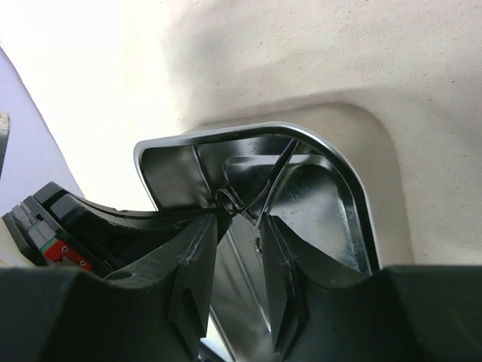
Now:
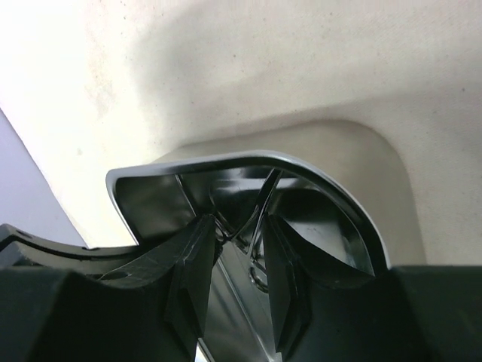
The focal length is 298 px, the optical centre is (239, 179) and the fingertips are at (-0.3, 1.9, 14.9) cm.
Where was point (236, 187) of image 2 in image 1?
[248, 163]
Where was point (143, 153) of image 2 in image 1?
[167, 128]
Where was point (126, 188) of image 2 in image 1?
[151, 159]
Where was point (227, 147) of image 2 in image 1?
[248, 120]
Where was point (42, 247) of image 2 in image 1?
[86, 203]
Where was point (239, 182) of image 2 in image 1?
[251, 158]
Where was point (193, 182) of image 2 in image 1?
[209, 158]
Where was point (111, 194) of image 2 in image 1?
[139, 162]
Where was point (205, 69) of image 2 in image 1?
[232, 53]
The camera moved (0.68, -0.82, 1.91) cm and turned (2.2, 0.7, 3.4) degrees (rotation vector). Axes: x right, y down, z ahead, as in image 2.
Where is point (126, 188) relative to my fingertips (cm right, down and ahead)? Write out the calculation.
Same point in image 1: (151, 159)
Lens distortion: small
With the camera's turn undone = (151, 159) rotated by (-2.2, -0.7, -3.4) degrees = (146, 176)
Disparity in x = 146 - 126 = 20 px
Pixels from centre = 146 - 239 = -93 px
Depth = (focal length * move right - pixels from centre * move ahead) / disparity = (298 * 0.68 - (-93) * 1.91) / 20 = (202.64 - (-177.63)) / 20 = 380.27 / 20 = 19.0 cm
Right of the camera = (x - centre x) * depth / focal length = (126 - 239) * 19.0 / 298 = -7.2 cm
Down from the camera = (y - centre y) * depth / focal length = (188 - 179) * 19.0 / 298 = 0.6 cm
From the fingertips = (right, down, depth) - fingertips = (-7.2, 0.6, 19.0) - (-0.3, 1.9, 14.9) = (-6.9, -1.3, 4.1) cm
Between the fingers? no
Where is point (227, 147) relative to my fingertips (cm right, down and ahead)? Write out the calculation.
Same point in image 1: (248, 120)
Lens distortion: small, but there's too little parallax to triangulate reliably
Estimated depth: about 13.0 cm
Right of the camera = (x - centre x) * depth / focal length = (227 - 239) * 13.0 / 298 = -0.5 cm
Down from the camera = (y - centre y) * depth / focal length = (147 - 179) * 13.0 / 298 = -1.4 cm
From the fingertips = (right, down, depth) - fingertips = (-0.5, -1.4, 13.0) - (-0.3, 1.9, 14.9) = (-0.2, -3.3, -1.9) cm
Between the fingers? no
